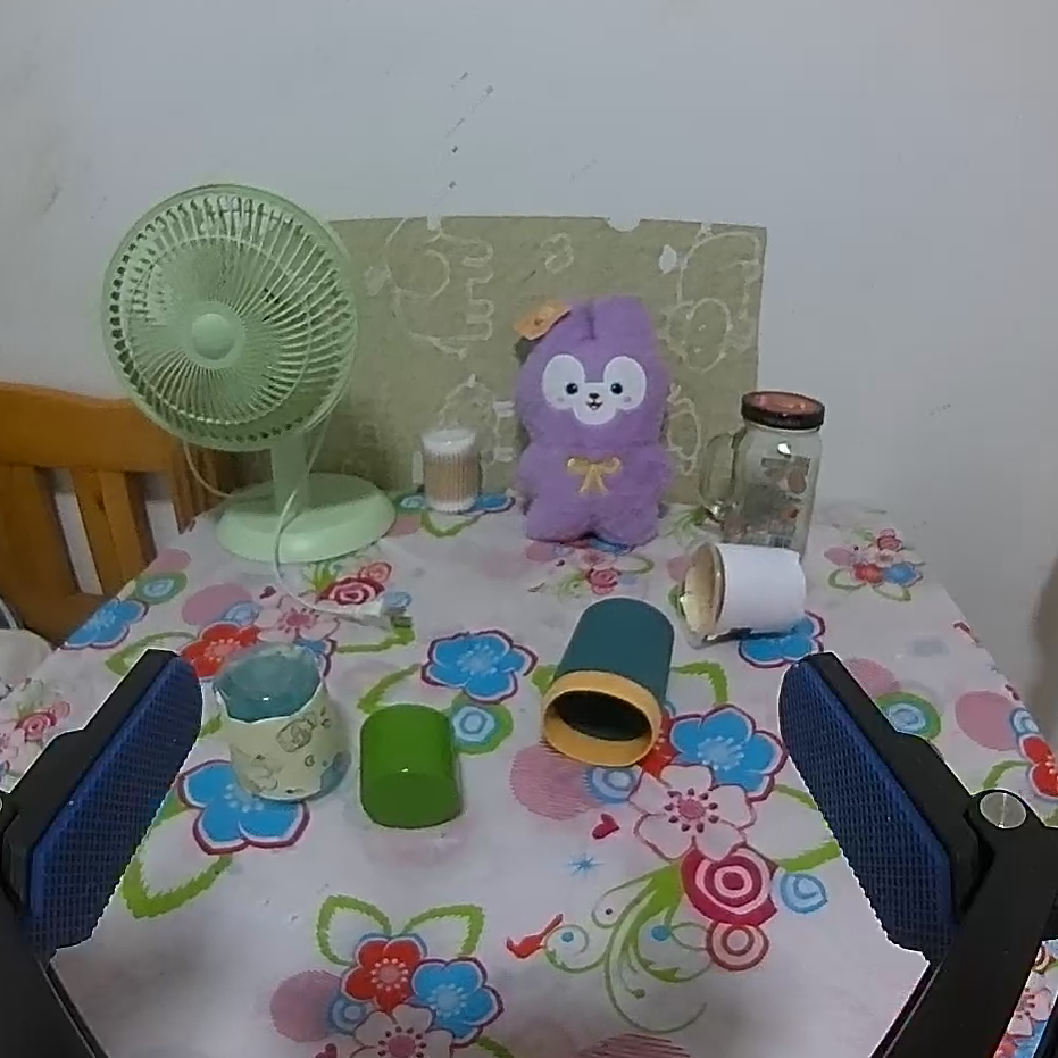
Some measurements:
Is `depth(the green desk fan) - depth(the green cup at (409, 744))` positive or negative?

positive

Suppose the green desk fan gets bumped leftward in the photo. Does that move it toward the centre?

no

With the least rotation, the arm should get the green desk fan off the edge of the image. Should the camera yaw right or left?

right

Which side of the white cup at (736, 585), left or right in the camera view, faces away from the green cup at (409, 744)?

right

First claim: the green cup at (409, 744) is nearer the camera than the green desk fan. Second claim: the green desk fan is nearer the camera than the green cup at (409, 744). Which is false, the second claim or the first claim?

the second claim

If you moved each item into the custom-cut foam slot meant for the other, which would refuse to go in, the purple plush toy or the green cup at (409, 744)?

the purple plush toy

